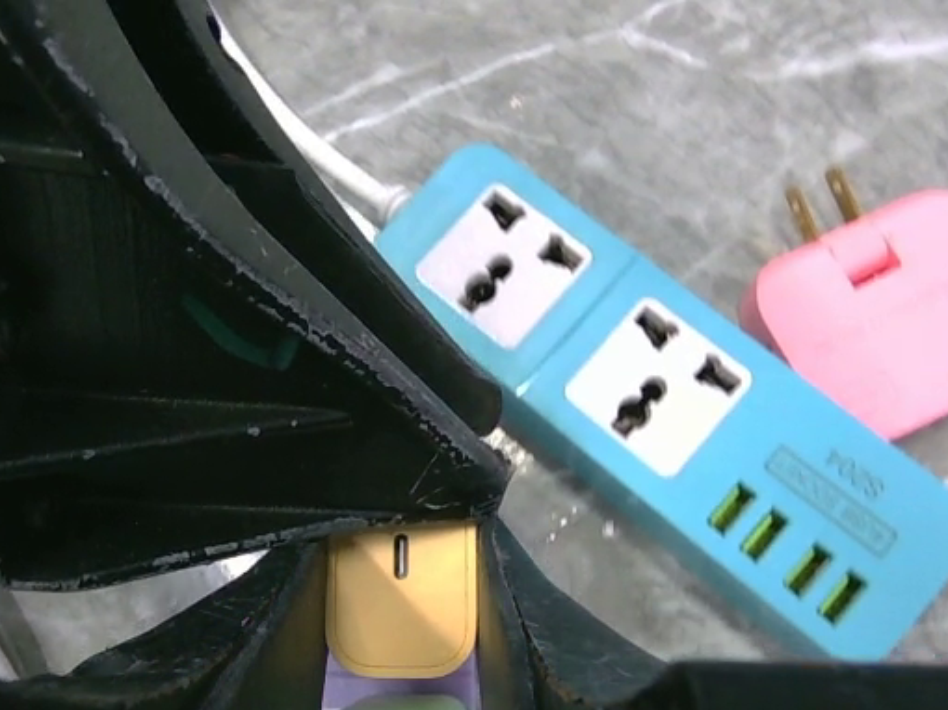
If this photo were flipped left-to-right, would the pink adapter at (887, 311) appear to the left or right of the yellow plug at (400, 584)? left
If I put my fingers on the left side of the pink adapter at (887, 311), from the camera's view, are they between the pink adapter at (887, 311) and the yellow plug at (400, 584)? yes
If a gradient fades the image to black at its top edge, which of the pink adapter at (887, 311) or the yellow plug at (400, 584) would be dimmed more? the pink adapter
